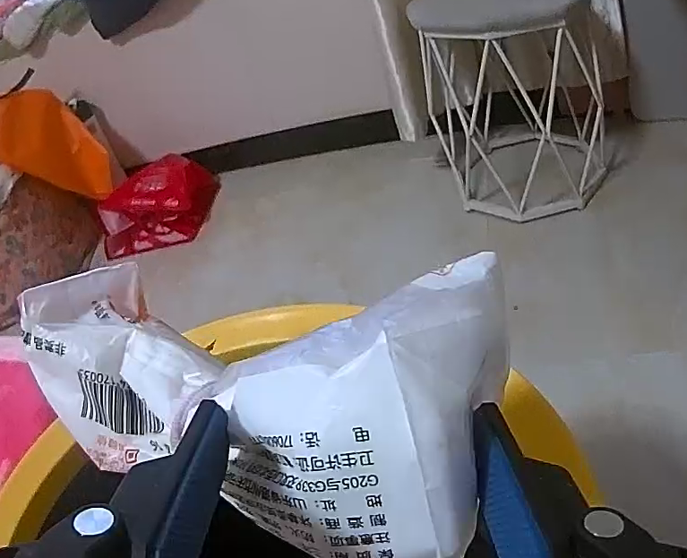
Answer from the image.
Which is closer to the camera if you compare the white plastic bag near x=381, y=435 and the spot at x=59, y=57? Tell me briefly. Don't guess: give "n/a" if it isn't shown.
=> Looks like the white plastic bag near x=381, y=435.
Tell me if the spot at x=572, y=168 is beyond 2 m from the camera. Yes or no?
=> no
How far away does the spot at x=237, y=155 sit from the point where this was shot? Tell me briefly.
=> Its depth is about 1.616 m.
